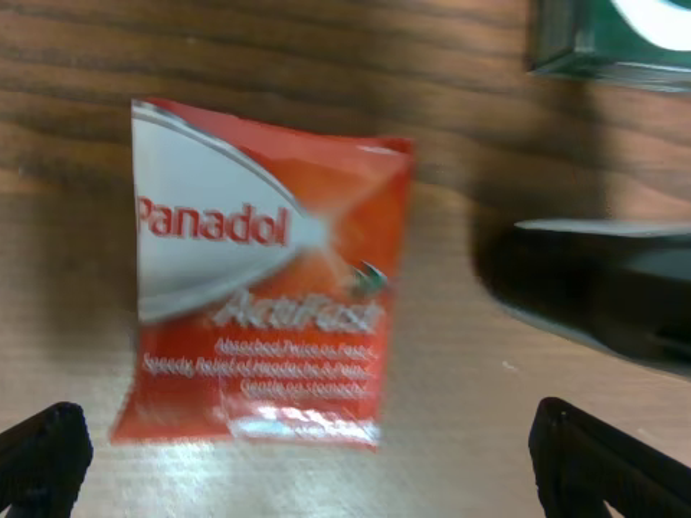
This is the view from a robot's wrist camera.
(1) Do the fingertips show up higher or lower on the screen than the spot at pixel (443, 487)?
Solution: higher
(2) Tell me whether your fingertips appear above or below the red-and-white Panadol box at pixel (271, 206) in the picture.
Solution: below
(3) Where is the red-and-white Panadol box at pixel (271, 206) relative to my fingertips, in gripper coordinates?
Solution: left by 5 mm, then up by 35 mm, then forward by 33 mm
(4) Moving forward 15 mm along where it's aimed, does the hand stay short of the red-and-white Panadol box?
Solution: yes
